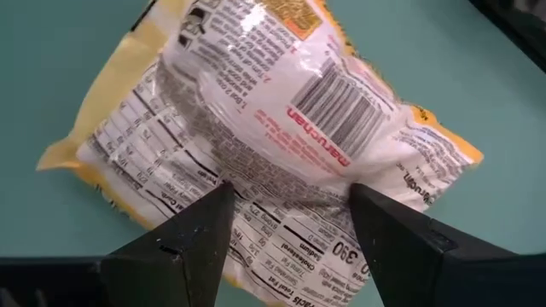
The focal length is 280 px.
Moving forward 10 cm along where it's aimed, does the hand stay short of the teal bin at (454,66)? -> No
What's the distance between the gripper's fingertips and the packet (cm)? -> Approximately 4.6 cm
Which way, and how far, should the hand shift sideways to be centered on the teal bin (cm)? -> 9.0 cm right
How far is the teal bin displaced vertically from the end effector's aim, in the end effector frame (cm)? -> 4.7 cm up
